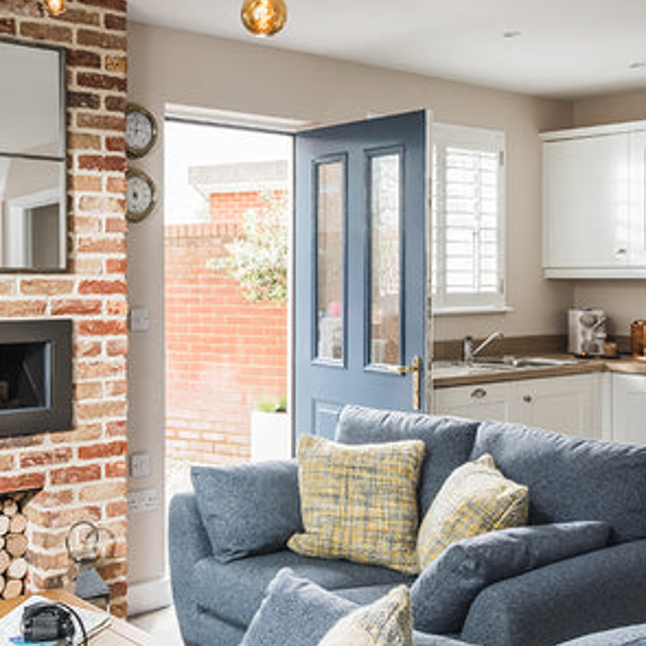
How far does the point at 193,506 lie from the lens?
126 inches

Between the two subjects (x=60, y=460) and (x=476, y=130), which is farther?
(x=476, y=130)

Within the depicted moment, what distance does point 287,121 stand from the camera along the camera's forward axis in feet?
16.2

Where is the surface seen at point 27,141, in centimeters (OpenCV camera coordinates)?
(-109, -67, 366)

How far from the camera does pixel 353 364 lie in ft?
15.8

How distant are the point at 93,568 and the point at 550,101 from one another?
4229 millimetres

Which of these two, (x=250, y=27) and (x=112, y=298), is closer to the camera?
(x=250, y=27)

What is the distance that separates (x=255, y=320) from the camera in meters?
7.01

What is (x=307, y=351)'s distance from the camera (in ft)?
16.7

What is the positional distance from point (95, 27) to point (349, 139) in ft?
4.50

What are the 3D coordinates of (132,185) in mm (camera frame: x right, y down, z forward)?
(-801, -578, 4206)

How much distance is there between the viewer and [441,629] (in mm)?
2553

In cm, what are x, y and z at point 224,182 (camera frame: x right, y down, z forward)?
(-73, -102, 740)

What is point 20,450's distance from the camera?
11.9 ft

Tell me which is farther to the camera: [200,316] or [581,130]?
[200,316]

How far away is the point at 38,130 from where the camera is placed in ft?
12.1

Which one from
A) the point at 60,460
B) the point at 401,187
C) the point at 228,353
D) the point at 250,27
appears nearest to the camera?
the point at 250,27

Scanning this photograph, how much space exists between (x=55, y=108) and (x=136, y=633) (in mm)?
2085

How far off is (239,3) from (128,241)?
106 cm

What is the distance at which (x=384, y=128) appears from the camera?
181 inches

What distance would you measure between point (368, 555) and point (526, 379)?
2381 millimetres

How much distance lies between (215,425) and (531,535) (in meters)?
4.64

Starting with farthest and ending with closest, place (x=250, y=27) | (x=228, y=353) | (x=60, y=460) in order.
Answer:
1. (x=228, y=353)
2. (x=60, y=460)
3. (x=250, y=27)
